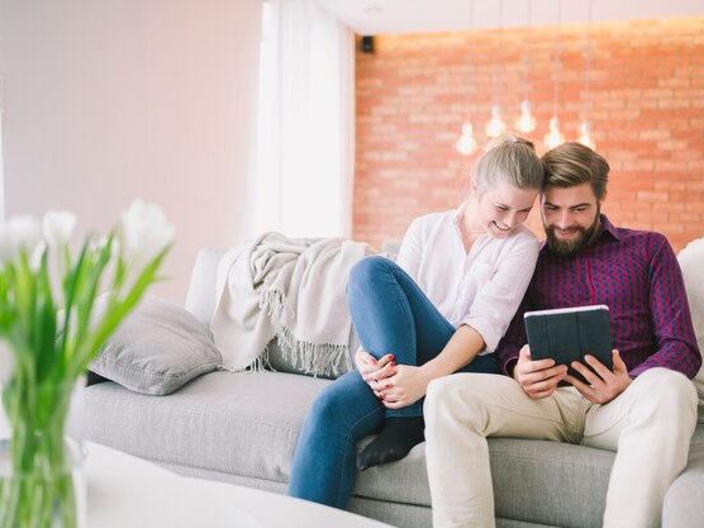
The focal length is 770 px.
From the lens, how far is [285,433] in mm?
1903

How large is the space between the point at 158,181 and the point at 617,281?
288 centimetres

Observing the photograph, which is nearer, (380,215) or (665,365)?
(665,365)

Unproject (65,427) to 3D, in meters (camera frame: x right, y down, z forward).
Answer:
(-0.29, 0.16, 0.78)

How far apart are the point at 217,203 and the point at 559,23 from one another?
3.01 metres

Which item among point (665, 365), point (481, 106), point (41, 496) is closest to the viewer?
point (41, 496)

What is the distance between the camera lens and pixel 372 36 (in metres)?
6.60

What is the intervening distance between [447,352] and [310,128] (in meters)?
4.11

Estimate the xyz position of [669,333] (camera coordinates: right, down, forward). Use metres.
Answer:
(0.77, 0.17, 1.86)

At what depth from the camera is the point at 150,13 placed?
13.4ft

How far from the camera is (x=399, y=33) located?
6494 millimetres

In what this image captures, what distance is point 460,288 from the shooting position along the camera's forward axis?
2.17 meters

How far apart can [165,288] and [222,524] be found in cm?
339

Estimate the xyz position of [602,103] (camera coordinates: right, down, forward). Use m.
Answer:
(1.95, -1.25, 5.99)

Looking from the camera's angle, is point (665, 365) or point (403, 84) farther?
point (403, 84)

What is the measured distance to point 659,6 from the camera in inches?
212

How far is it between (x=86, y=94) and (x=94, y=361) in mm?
1959

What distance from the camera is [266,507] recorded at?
121 cm

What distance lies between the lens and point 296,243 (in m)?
2.62

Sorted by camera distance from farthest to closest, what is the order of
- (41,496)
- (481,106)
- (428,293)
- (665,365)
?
(481,106), (428,293), (665,365), (41,496)

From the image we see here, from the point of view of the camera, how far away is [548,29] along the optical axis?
6.08 m

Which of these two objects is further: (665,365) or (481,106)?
(481,106)

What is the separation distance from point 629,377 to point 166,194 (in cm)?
311
